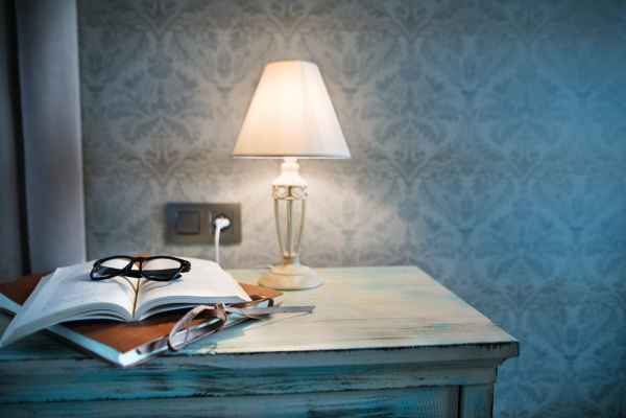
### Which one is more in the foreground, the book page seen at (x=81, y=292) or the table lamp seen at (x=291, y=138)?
The book page.

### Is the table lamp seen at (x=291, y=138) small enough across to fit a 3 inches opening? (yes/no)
No.

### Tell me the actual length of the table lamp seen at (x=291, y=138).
14.7 inches.

